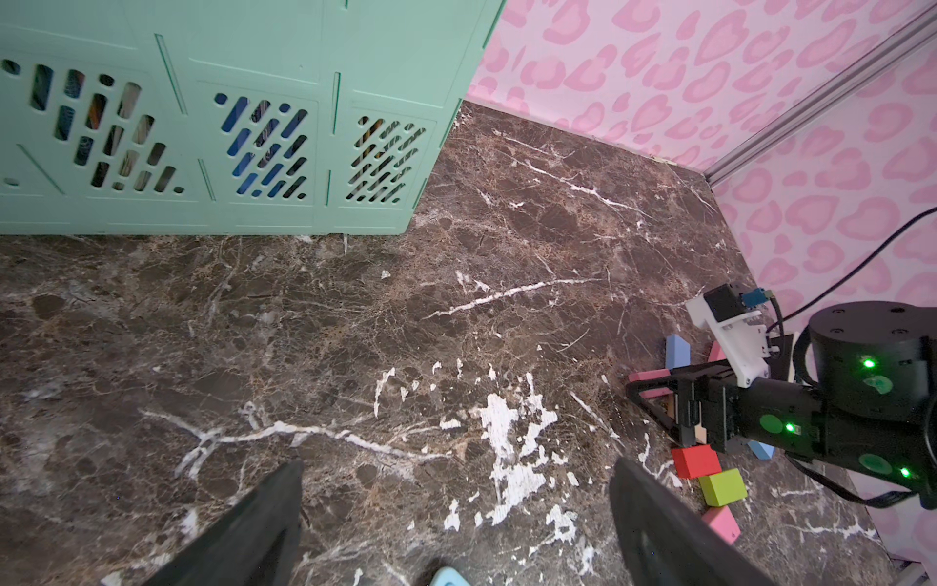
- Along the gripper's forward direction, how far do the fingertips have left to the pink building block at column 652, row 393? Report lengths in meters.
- 0.227 meters
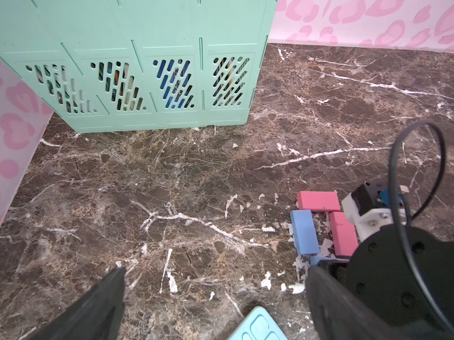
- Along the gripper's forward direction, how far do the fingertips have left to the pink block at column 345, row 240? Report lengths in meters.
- 0.145 meters
